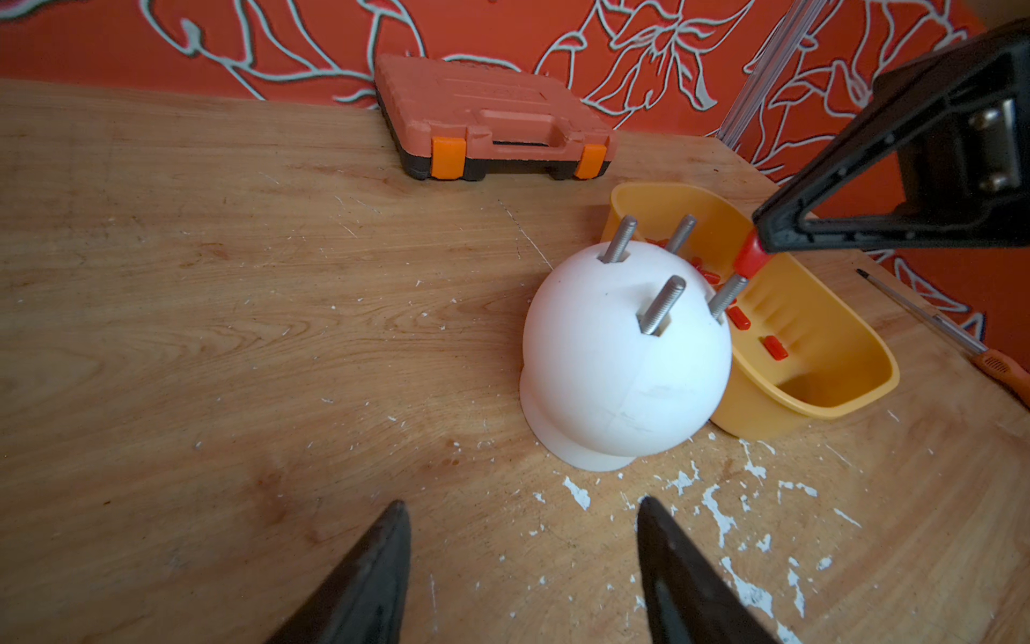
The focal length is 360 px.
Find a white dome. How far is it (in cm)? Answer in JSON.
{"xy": [618, 363], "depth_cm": 16.4}
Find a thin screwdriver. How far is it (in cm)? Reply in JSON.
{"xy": [948, 328], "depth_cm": 45.6}
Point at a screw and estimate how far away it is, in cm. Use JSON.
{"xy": [728, 296], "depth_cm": 16.9}
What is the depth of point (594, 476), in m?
0.226
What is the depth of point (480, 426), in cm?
22.9
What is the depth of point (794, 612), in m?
0.205
